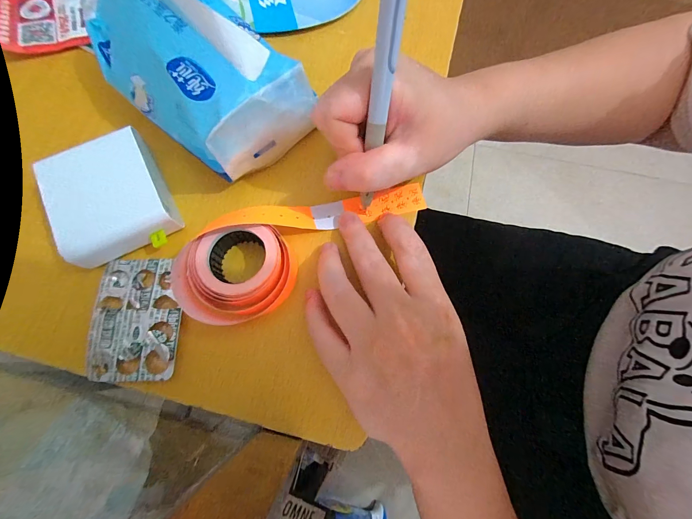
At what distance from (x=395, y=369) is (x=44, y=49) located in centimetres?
37.7

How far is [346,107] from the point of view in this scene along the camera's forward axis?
0.168m

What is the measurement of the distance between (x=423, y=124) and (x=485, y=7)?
1020 mm

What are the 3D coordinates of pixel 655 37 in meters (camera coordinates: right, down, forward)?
(0.236, -0.169, 0.237)

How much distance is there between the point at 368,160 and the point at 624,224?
1220 mm

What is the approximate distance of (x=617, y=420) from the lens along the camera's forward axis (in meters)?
0.238

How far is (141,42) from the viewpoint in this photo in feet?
0.622

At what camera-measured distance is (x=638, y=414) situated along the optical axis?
0.701 feet

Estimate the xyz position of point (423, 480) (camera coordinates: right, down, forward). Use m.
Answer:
(0.045, 0.129, 0.182)

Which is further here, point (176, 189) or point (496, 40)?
point (496, 40)

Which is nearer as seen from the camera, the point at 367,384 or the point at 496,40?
the point at 367,384

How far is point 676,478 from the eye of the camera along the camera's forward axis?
0.181 m

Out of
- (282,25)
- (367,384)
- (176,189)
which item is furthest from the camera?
(282,25)

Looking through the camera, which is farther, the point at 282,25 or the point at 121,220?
the point at 282,25

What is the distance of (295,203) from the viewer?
0.230 m

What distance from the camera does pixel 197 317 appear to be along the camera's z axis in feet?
0.605

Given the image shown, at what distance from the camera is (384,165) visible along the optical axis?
0.182 m

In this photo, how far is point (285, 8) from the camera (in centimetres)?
27.7

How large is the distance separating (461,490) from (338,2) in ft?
1.270

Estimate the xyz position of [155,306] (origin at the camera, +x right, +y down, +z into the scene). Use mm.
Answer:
(-124, 30, 202)

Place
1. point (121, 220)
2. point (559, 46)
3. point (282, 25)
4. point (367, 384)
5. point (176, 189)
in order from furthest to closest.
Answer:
point (559, 46) > point (282, 25) > point (176, 189) > point (121, 220) > point (367, 384)

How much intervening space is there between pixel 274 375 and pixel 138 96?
0.208 m

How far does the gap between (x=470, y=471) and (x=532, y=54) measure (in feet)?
3.889
